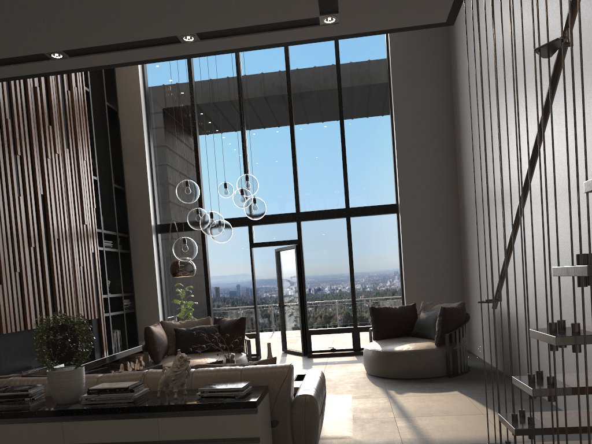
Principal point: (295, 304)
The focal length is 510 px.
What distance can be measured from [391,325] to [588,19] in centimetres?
442

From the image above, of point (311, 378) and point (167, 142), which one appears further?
point (167, 142)

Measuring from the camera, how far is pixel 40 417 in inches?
116

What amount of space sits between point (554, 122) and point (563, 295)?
1491 mm

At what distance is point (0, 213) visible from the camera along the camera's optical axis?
17.8ft

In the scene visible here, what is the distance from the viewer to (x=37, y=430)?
295 cm

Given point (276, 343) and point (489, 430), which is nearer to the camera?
point (489, 430)

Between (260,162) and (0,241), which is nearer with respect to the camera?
(0,241)

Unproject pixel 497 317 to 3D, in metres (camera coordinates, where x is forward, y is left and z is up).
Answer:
(6.48, -2.58, -0.16)

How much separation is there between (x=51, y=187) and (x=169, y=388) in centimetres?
436

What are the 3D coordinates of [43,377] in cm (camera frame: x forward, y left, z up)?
(346, 173, -50)

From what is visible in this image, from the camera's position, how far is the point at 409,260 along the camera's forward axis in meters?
8.42

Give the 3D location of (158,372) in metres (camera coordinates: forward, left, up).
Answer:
(3.33, 0.91, -0.45)

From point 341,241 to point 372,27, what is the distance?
6.15 meters

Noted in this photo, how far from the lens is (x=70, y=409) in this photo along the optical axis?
2.91m

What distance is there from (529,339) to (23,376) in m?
3.26

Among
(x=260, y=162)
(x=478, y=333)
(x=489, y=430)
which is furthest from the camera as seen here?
(x=260, y=162)

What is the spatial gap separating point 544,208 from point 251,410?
3.50 metres

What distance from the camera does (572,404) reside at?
4.36 m

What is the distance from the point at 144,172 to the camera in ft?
29.0

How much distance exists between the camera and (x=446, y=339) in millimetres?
6287

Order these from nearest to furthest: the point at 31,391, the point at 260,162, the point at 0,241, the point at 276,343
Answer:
1. the point at 31,391
2. the point at 0,241
3. the point at 260,162
4. the point at 276,343

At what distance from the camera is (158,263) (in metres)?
9.07
